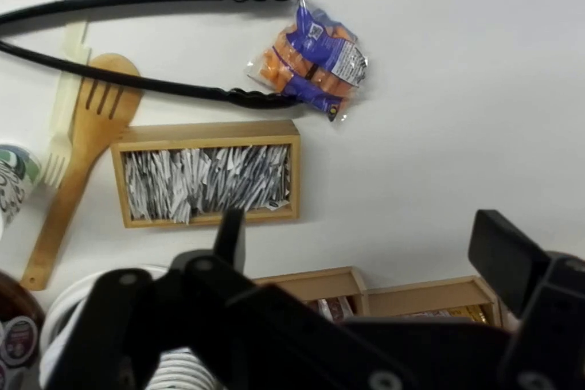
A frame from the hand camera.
Q1. For a two-finger grasp, how wide is the carrot bag (cm)? Leave out the unit.
A1. 9.7

Q2. i need the depth for the carrot bag
In cm, please. Leave out the unit.
A2. 41.5

Q3. What is the depth value of the wooden utensil at (107,102) (cm)? Leave out the unit.
A3. 43.2

